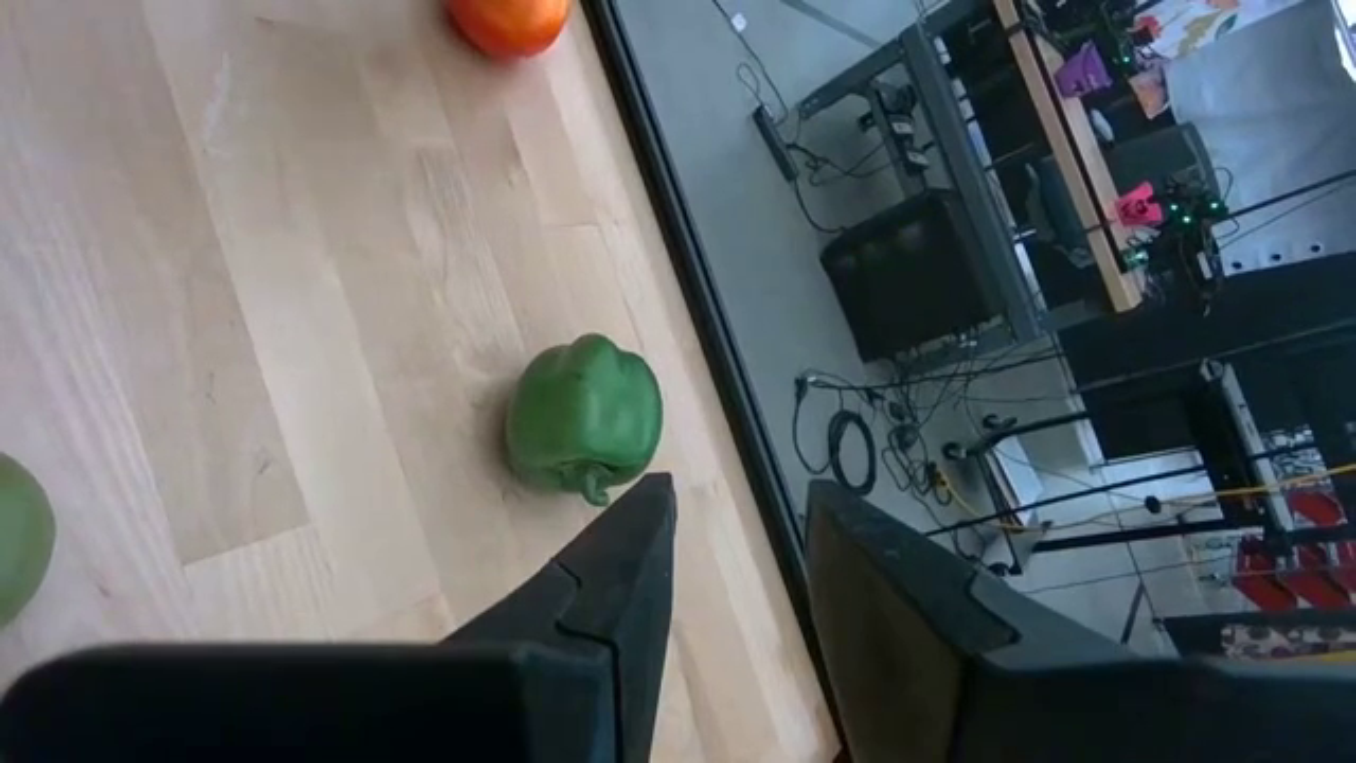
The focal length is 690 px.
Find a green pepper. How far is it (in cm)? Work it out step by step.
Location: (585, 410)
Endpoints: (563, 490), (610, 343)
Span in pixels = √((610 - 563)² + (490 - 343)²) = 154 px
Actual span ≈ 8.1 cm
Distance from the camera = focal length · actual span / span in pixels = 690 · 8.1 / 154 = 36.3 cm
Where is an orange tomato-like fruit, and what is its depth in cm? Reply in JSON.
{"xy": [515, 41], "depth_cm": 41.9}
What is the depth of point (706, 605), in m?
0.453
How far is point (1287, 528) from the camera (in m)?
2.135
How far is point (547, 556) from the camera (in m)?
0.377
